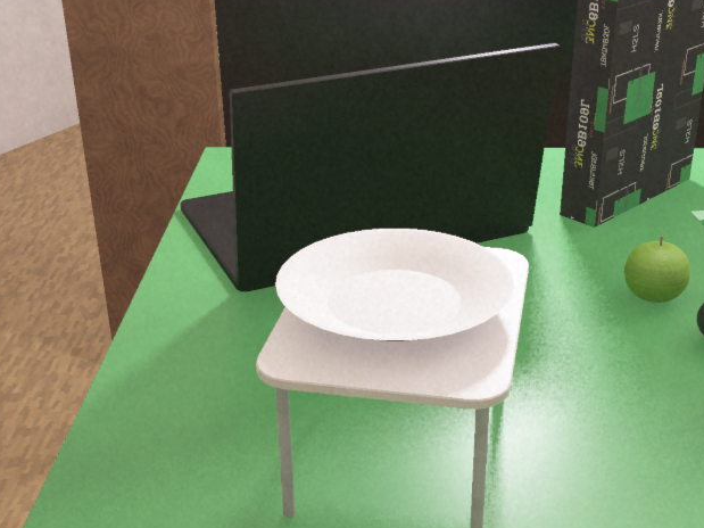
<question>How far away from the viewer does the plate at 395,285 sit? I need it in millimetres. Reply in plain English.</question>
<answer>Depth: 811 mm.</answer>
<question>Can you tell if the point at 685,279 is closer to the camera than the point at 27,396? (Y/N)</question>
<answer>Y</answer>
<question>In this image, is the box at 636,77 over 3000 mm away from the camera? (Y/N)</question>
<answer>N</answer>
<question>Distance between the point at 561,434 and the laptop at 380,157 please
I need it in millimetres. Reply in plain English.</question>
<answer>Close to 352 mm.</answer>
<question>For this image, determine the depth of the laptop at 380,157. I need it in millimetres. Reply in plain English.</question>
<answer>The camera is 1071 mm from the laptop at 380,157.</answer>
<question>How far off is the point at 561,434 from whoever took this picture? I need it in millimetres. Reply in plain English.</question>
<answer>The point at 561,434 sits about 867 mm away.</answer>
<question>Next: the point at 356,10 or the point at 246,516, which is closer to the camera? Reply in plain English.</question>
<answer>The point at 246,516 is in front.</answer>
<question>Could you estimate how far the point at 571,58 is from the camera? I need it in millimetres. Reply in plain English.</question>
<answer>The depth is 1611 mm.</answer>
